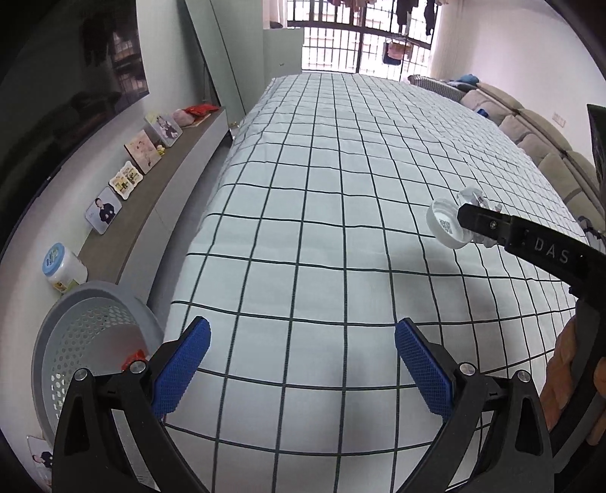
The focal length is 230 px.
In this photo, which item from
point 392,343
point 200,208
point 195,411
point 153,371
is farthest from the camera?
point 200,208

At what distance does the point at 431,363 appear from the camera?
0.071 metres

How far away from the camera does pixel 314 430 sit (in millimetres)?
114

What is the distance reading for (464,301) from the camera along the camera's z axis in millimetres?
167

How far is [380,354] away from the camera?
0.471 ft

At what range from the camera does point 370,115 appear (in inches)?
15.82

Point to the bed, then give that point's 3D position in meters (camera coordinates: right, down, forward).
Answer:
(360, 190), at (0.064, -0.070, 0.245)

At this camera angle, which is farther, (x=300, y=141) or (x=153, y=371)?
(x=300, y=141)

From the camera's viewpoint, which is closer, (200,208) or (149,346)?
(149,346)

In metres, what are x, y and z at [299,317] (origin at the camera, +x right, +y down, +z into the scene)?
(-0.002, 0.046, 0.160)

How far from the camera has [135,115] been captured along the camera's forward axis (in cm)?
80.8

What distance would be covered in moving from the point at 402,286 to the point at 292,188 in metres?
0.149

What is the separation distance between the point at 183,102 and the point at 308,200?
1.716m

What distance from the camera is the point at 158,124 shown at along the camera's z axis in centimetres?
94.1

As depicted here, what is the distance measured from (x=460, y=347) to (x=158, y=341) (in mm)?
256

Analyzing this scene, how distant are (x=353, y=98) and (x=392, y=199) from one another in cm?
40.0

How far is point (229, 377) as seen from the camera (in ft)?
0.435

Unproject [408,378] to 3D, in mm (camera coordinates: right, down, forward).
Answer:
(74, 87, 133)

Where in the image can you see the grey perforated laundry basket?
(91, 341)
